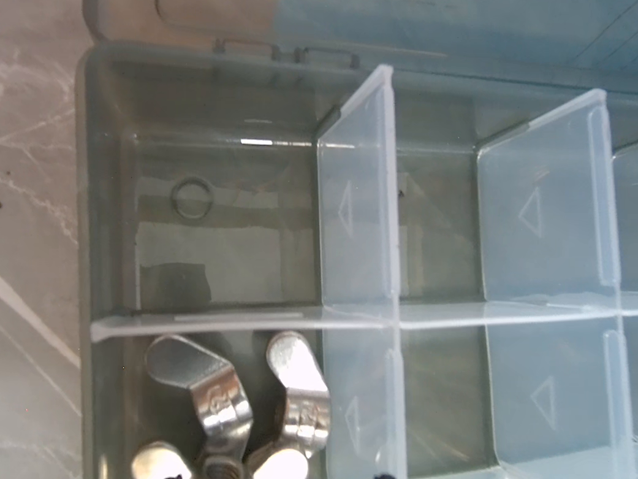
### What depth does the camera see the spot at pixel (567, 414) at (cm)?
14.1 centimeters

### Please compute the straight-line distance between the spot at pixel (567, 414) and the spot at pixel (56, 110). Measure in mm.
197 millimeters

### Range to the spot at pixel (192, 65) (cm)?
10.9 centimeters

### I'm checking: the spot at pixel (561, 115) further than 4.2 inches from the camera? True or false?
true

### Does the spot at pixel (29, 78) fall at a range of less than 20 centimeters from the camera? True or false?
true

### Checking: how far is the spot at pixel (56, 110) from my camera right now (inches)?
5.4 inches

